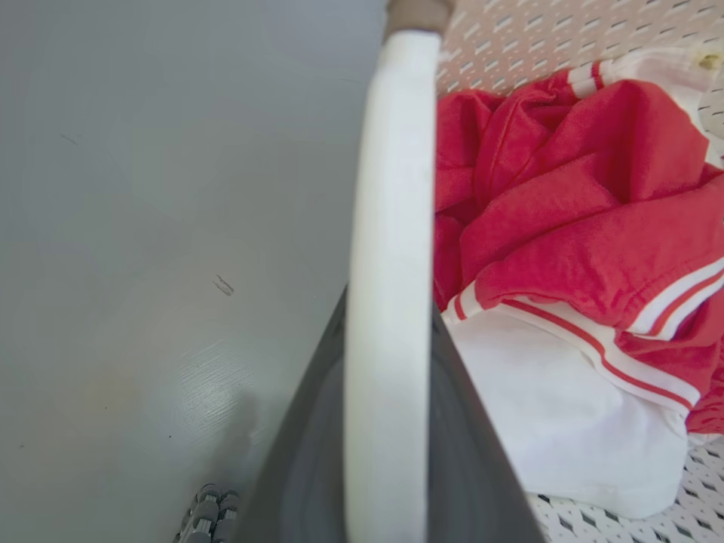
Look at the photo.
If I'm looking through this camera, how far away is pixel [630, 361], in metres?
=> Around 0.151 m
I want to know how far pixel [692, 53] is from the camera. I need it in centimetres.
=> Around 13.3 cm
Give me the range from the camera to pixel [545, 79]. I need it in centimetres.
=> Around 15.1 cm
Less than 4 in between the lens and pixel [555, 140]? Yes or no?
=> No
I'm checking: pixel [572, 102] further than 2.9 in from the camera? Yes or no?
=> Yes
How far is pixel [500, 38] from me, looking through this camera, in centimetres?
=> Around 12.9 cm
